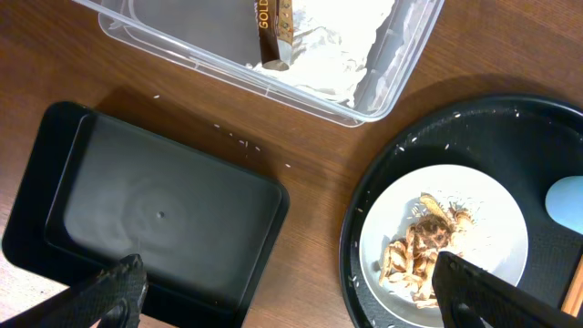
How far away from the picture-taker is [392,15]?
332mm

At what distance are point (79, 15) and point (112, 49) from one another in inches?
2.11

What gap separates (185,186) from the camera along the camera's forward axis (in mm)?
346

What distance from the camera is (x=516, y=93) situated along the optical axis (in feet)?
1.117

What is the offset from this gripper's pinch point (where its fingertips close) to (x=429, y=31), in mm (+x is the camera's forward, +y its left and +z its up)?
(137, -109, 139)

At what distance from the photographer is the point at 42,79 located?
34.4 cm

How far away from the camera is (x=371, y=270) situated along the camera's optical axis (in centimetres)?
34.1

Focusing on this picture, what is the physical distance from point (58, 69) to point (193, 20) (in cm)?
16.9

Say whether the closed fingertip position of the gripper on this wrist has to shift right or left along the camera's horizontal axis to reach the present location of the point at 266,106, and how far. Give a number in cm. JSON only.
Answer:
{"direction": "left", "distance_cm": 2.9}

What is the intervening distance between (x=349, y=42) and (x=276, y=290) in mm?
298

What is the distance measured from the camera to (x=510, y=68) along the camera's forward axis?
0.339 meters

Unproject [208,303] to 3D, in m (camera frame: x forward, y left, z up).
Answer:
(0.354, 0.102, -0.168)

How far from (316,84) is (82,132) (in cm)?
27.7

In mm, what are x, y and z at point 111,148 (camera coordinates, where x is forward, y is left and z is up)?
(344, 212, 18)

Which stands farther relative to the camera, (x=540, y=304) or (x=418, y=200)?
(x=418, y=200)

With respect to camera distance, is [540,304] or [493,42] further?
[493,42]

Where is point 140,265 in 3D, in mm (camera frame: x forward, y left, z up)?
(93, 48, -32)

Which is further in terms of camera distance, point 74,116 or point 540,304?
point 74,116

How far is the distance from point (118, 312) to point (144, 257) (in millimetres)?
307

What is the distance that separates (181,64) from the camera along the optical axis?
1.117ft

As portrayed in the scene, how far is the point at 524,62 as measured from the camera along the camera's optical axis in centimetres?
33.8

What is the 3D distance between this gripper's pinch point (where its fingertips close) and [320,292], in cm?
28.8

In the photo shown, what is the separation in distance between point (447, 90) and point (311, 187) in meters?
0.193

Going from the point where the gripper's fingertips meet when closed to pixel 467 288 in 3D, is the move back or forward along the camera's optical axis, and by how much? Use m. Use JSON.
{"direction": "back", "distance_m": 0.018}

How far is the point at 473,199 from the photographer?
13.27 inches
